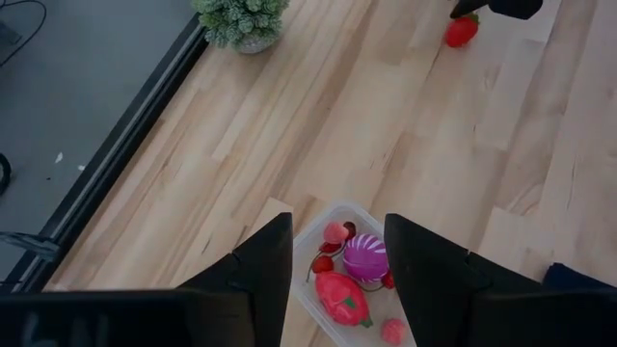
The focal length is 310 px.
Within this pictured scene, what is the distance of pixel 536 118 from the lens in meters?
0.423

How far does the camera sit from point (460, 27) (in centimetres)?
46.0

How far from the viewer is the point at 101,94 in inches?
70.26

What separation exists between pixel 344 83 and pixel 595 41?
0.365m

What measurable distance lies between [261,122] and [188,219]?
0.183 m

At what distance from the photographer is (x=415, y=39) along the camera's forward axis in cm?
50.4

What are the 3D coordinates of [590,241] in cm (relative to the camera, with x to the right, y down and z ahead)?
(32.5, 7.6, 35.9)

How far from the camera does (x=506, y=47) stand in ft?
1.540

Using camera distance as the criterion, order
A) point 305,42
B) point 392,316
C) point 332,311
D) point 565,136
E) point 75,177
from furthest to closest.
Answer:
point 75,177, point 305,42, point 565,136, point 392,316, point 332,311

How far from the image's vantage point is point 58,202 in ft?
5.073

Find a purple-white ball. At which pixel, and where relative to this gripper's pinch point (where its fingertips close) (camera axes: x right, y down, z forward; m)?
[364,260], offset (0.050, 0.075, 0.238)

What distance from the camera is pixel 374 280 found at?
1.156ft

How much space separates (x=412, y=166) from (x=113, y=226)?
0.449 metres

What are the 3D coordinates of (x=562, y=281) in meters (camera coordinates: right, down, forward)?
(0.273, 0.114, 0.334)

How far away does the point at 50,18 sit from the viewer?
210.7cm

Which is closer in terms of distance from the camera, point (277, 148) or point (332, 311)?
point (332, 311)

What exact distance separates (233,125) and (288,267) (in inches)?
17.15

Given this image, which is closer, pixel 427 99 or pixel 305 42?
pixel 427 99
